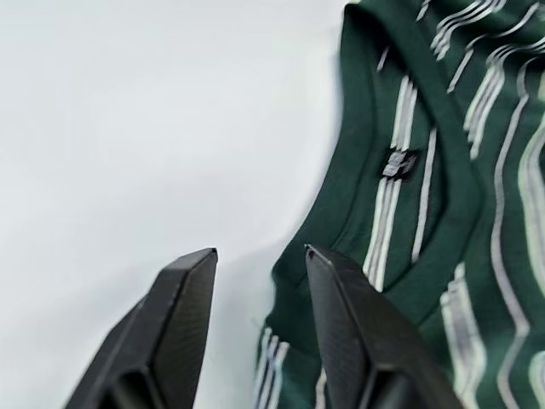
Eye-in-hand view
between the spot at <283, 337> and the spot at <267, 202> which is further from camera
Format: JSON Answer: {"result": "spot at <267, 202>"}
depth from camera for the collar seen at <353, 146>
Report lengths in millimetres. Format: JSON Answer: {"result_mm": 149}
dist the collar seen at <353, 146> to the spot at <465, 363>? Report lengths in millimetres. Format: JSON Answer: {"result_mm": 123}
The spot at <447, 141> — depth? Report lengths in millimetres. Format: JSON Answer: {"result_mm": 145}
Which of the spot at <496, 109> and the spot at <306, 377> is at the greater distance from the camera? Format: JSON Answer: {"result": "spot at <496, 109>"}
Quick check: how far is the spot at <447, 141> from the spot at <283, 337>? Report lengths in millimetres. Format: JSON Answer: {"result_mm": 137}
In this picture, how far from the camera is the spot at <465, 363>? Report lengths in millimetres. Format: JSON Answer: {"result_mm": 123}
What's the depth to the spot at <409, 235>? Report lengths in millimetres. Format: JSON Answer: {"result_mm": 132}
